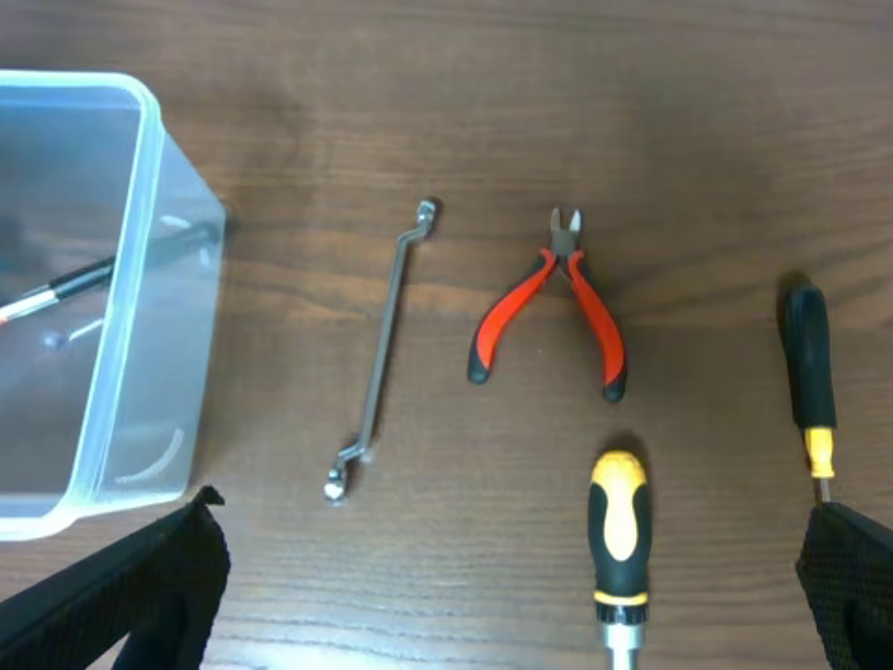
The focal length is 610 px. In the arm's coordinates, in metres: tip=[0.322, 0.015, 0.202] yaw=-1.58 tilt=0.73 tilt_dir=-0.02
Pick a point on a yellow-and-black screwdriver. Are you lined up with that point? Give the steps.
Yellow-and-black screwdriver: at (618, 494)
Where the gripper would land if lowered straight down: (503, 530)
Gap right in the image ≈ 0.052 m
Gap up in the image ≈ 0.016 m
Image right, in the arm's axes = (cos(yaw), sin(yaw)) = (cos(-1.58), sin(-1.58)) = (-0.009, -1.000)
Image up, in the arm's axes = (-sin(yaw), cos(yaw)) = (1.000, -0.009)
Move = gap right × image right + gap up × image up = 0.052 × (-0.009, -1.000) + 0.016 × (1.000, -0.009) = (0.016, -0.052) m
Goal = tip + move = (0.322, 0.015) + (0.016, -0.052) = (0.338, -0.037) m
Length of the move = √(0.016² + (-0.052)²) = 0.054 m
Lined up (within 0.02 m)? 0.054 ≥ 0.02, so no
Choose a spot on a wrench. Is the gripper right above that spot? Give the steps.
Wrench: at (354, 453)
Where the gripper would land if lowered straight down: (503, 530)
Gap right in the image ≈ -0.075 m
Gap up in the image ≈ 0.036 m
Image right, in the arm's axes = (cos(yaw), sin(yaw)) = (cos(-1.58), sin(-1.58)) = (-0.009, -1.000)
Image up, in the arm's axes = (-sin(yaw), cos(yaw)) = (1.000, -0.009)
Move = gap right × image right + gap up × image up = -0.075 × (-0.009, -1.000) + 0.036 × (1.000, -0.009) = (0.037, 0.075) m
Goal = tip + move = (0.322, 0.015) + (0.037, 0.075) = (0.359, 0.090) m
Length of the move = √(0.037² + 0.075²) = 0.084 m
Lined up (within 0.02 m)? 0.084 ≥ 0.02, so no
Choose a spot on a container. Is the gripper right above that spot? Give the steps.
Container: at (60, 397)
Where the gripper would land if lowered straight down: (503, 530)
Gap right in the image ≈ -0.231 m
Gap up in the image ≈ 0.063 m
Image right, in the arm's axes = (cos(yaw), sin(yaw)) = (cos(-1.58), sin(-1.58)) = (-0.009, -1.000)
Image up, in the arm's axes = (-sin(yaw), cos(yaw)) = (1.000, -0.009)
Move = gap right × image right + gap up × image up = -0.231 × (-0.009, -1.000) + 0.063 × (1.000, -0.009) = (0.065, 0.230) m
Goal = tip + move = (0.322, 0.015) + (0.065, 0.230) = (0.387, 0.245) m
Length of the move = √(0.065² + 0.230²) = 0.239 m
Lined up (within 0.02 m)? 0.239 ≥ 0.02, so no
